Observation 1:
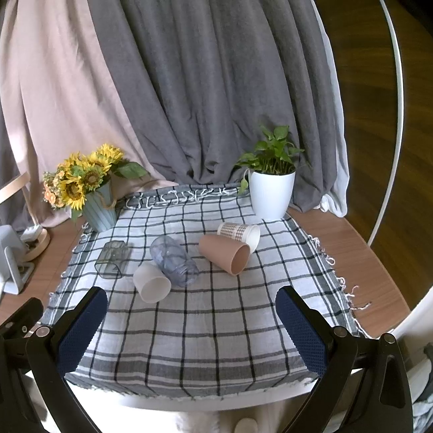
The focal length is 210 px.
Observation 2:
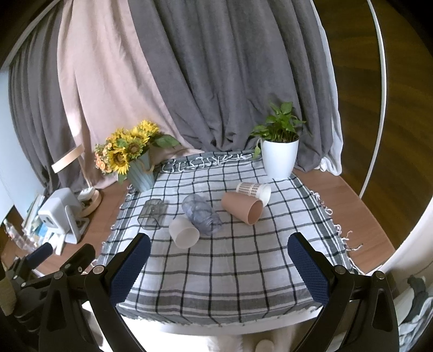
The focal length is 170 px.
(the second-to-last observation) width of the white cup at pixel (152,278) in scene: 84 mm.
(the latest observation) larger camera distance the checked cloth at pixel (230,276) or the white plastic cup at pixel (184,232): The white plastic cup.
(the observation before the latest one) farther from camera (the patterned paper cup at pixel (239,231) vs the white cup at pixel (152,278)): The patterned paper cup.
